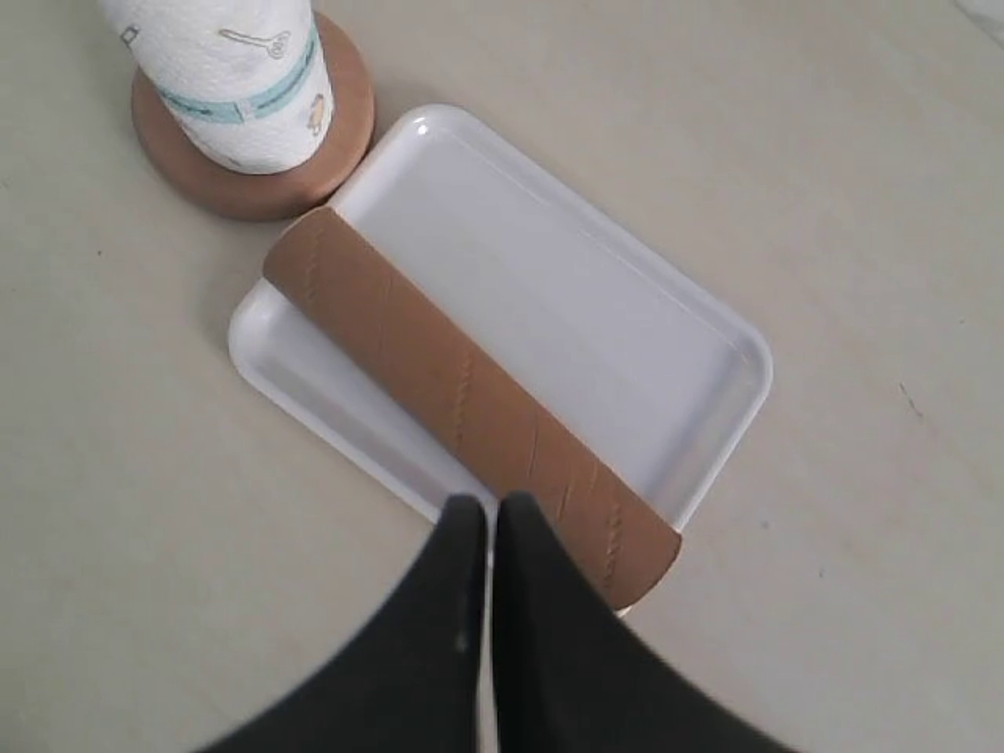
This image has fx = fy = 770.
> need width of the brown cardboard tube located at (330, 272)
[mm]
47 millimeters
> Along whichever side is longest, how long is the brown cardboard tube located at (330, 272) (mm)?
244 millimeters
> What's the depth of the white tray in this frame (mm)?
446 millimeters
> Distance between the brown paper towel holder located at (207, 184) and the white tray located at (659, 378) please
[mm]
267 millimeters
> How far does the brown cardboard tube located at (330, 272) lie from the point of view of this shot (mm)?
375 millimeters
